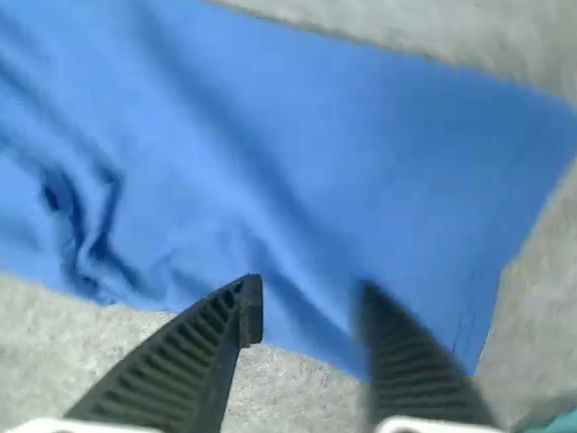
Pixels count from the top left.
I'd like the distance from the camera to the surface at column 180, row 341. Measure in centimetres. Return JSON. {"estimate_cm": 10.0}
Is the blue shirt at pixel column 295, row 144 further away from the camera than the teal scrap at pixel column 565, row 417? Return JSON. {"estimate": false}
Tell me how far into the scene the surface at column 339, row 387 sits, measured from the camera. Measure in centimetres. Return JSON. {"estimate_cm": 24.0}
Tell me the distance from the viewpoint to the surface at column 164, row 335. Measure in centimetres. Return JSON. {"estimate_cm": 10.1}
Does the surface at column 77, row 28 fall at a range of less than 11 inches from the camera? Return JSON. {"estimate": true}
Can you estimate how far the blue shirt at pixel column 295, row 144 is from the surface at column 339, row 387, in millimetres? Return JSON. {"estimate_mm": 131}
